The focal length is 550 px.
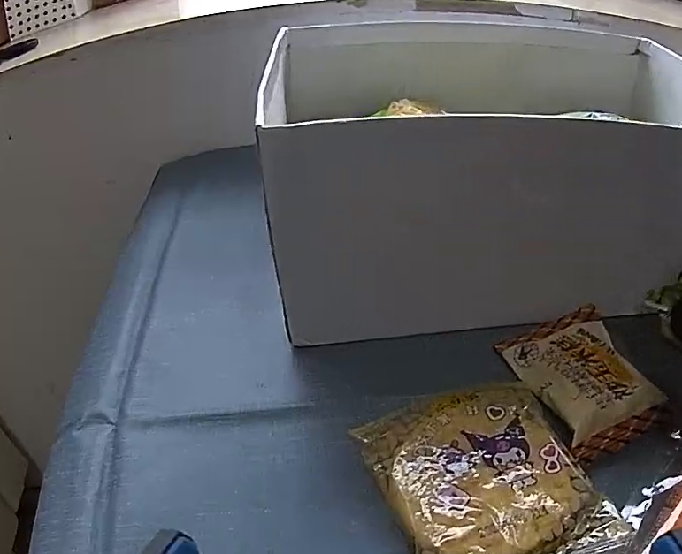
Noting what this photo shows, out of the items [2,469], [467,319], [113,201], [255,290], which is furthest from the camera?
[2,469]

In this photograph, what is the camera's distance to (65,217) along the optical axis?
0.518 meters

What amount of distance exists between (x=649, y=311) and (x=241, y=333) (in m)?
0.232

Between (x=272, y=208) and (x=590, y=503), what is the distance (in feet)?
0.576

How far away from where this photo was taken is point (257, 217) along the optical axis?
1.266 ft

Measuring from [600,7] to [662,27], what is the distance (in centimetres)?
6.3

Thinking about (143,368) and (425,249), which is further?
(143,368)

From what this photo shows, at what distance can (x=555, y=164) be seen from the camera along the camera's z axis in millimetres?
219

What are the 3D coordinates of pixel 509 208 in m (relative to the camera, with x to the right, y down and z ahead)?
(0.073, -0.032, 0.233)

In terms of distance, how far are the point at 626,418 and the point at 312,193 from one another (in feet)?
0.552

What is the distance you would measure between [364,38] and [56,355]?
53.0 cm

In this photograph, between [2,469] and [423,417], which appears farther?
[2,469]

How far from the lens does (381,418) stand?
0.239 meters

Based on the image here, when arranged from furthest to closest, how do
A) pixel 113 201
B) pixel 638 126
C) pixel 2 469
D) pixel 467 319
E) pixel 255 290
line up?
pixel 2 469 > pixel 113 201 > pixel 255 290 > pixel 467 319 > pixel 638 126

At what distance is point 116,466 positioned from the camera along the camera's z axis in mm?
228

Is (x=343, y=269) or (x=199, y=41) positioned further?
(x=199, y=41)

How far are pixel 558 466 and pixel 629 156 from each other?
14.1cm

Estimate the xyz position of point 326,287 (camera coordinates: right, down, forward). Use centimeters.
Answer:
(-0.7, 0.5, 25.6)

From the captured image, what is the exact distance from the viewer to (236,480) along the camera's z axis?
0.219 metres

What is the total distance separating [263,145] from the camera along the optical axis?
20.9 centimetres

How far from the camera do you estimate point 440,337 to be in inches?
10.89

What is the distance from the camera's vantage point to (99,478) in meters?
0.224

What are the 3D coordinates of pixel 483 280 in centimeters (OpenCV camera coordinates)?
(6.9, 0.1, 25.8)
